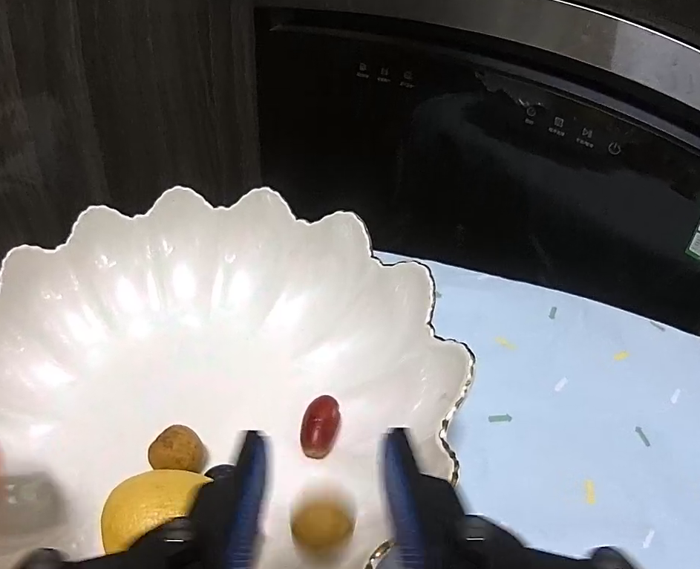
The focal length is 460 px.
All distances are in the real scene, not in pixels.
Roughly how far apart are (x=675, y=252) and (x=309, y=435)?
0.358 metres

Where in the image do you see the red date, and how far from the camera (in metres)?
[321, 423], 0.220 metres

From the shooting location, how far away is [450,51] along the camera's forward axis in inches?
15.38

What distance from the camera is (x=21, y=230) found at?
0.419 m

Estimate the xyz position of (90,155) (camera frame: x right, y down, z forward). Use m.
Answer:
(-0.298, -0.157, 0.457)

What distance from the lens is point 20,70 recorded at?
0.338m

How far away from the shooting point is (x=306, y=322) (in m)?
0.279

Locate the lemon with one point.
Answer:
[145,509]

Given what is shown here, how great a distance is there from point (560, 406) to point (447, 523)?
21.6cm

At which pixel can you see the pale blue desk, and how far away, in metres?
(576, 405), 0.258 metres

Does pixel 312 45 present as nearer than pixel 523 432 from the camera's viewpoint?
No

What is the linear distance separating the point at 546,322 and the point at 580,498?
139mm

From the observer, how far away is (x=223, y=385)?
0.842ft

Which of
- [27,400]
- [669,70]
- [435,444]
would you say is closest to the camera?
[435,444]

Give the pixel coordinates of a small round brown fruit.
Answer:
(321, 521)

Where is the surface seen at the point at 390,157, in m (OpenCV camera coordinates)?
(0.047, -0.144, 0.502)

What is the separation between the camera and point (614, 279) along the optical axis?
39.8 centimetres

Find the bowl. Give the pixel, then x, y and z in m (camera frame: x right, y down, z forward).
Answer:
(168, 300), at (-0.120, 0.009, 0.286)

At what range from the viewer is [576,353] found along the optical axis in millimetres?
292

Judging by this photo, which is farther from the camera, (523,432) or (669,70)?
(669,70)

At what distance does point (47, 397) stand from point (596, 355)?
363mm

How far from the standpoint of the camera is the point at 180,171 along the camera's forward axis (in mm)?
581
